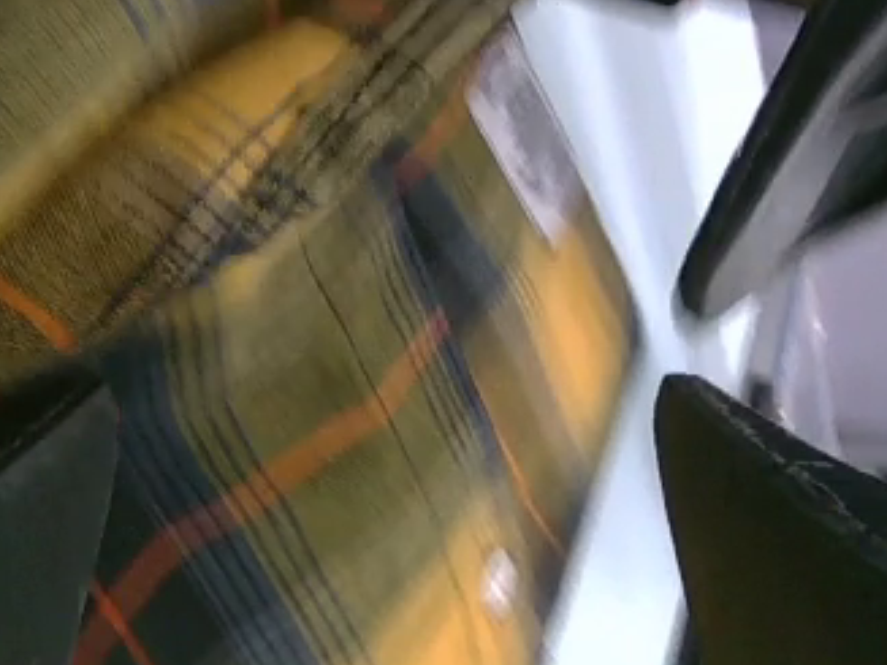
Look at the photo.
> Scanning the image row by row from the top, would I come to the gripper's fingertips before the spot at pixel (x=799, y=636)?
Yes.
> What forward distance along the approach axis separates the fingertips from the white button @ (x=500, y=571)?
It's 1.5 cm.
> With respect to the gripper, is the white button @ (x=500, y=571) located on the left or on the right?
Right, judging by the image.
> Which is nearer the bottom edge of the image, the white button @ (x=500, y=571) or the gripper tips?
The white button @ (x=500, y=571) is closer to the bottom edge than the gripper tips.
